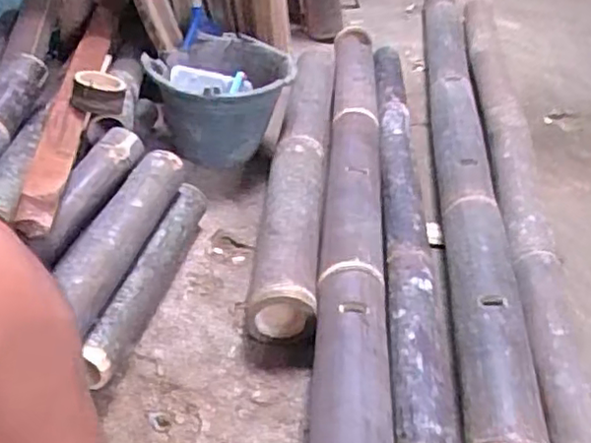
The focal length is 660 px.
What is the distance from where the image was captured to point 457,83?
4.379 ft

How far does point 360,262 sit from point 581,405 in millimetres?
300

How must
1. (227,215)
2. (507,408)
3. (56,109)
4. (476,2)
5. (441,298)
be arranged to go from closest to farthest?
(507,408) → (441,298) → (56,109) → (227,215) → (476,2)

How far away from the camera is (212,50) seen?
3.938 ft

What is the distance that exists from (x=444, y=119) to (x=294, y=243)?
0.509 metres

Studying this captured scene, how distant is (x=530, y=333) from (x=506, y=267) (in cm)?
9.1

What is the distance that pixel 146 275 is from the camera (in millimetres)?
846

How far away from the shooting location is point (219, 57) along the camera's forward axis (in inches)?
46.87

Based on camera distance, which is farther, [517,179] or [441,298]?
[517,179]

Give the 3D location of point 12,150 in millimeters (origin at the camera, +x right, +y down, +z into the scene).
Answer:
(-387, -98, 880)

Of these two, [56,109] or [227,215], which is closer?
[56,109]

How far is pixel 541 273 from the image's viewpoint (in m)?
0.942

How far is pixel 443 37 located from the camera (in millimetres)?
1521

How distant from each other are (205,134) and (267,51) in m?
0.201

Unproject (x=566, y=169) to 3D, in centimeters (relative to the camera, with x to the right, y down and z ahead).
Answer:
(50.9, -9.7, 129.6)

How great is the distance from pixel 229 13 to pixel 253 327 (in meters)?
0.926

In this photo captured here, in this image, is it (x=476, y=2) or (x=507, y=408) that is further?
(x=476, y=2)

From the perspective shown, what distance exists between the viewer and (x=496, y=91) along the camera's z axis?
4.501 feet

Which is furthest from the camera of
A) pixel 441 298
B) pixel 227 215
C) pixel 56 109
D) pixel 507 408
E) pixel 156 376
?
pixel 227 215

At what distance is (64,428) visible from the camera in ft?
1.116

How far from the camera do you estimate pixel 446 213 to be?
3.444ft

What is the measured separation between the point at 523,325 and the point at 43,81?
2.468 ft

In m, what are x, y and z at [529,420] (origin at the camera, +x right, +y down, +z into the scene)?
(0.243, 0.209, 0.707)
